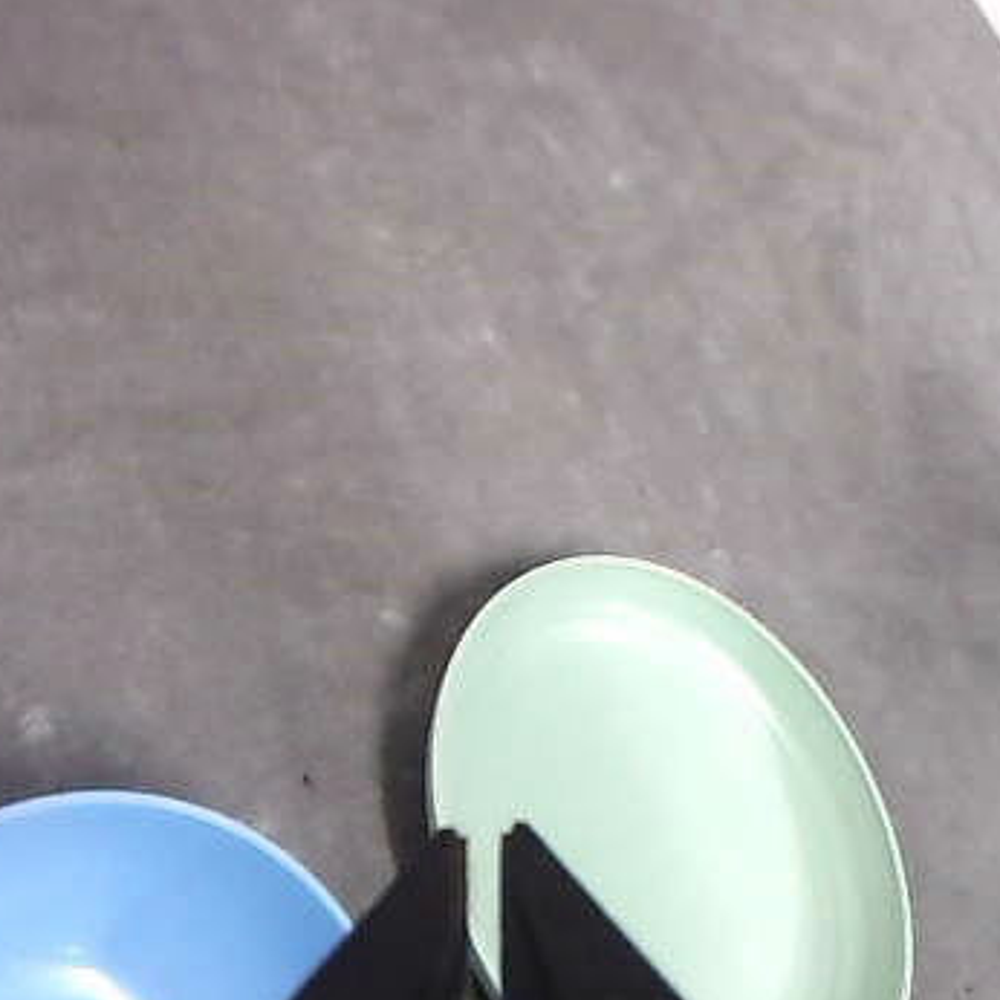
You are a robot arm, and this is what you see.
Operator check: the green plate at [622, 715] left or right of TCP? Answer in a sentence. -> In this image, the green plate at [622, 715] sits on the gripper's right.
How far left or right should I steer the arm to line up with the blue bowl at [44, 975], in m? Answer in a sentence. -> Lining my fingers up with the blue bowl at [44, 975] takes a sideways move of 0.110 metres to the left.
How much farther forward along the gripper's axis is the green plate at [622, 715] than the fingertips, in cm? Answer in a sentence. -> The along-axis distance from the fingertips to the green plate at [622, 715] works out to 31.7 centimetres.
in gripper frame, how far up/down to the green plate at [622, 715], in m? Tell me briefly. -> Shift 0.150 metres down.
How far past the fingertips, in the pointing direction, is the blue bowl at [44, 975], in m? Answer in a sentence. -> Moving straight along its axis, the tool tip reaches the level of the blue bowl at [44, 975] after 0.164 metres.
